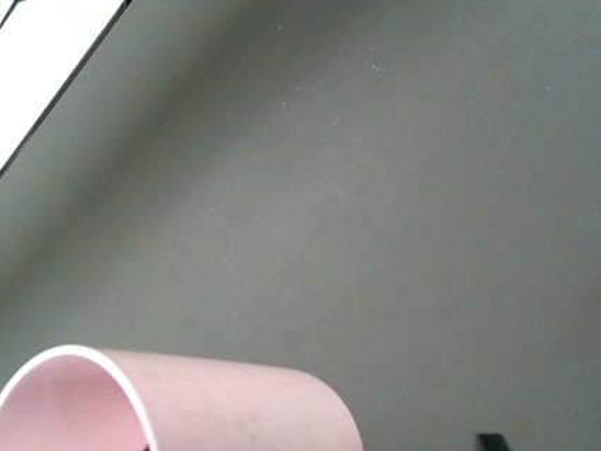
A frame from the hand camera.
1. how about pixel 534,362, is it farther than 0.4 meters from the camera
Yes.
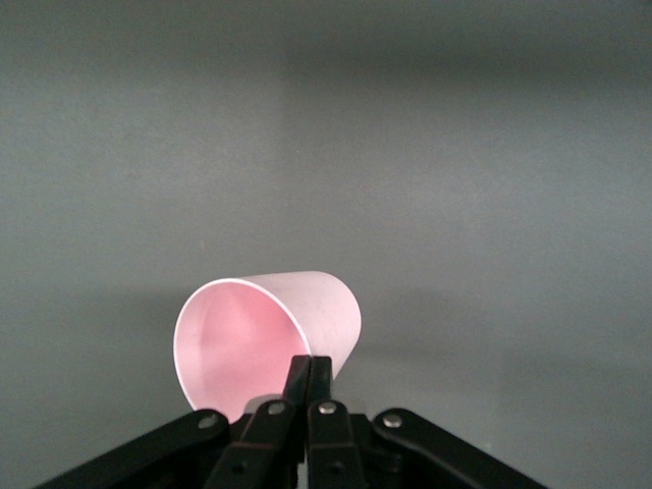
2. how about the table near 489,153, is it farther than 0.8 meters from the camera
No.
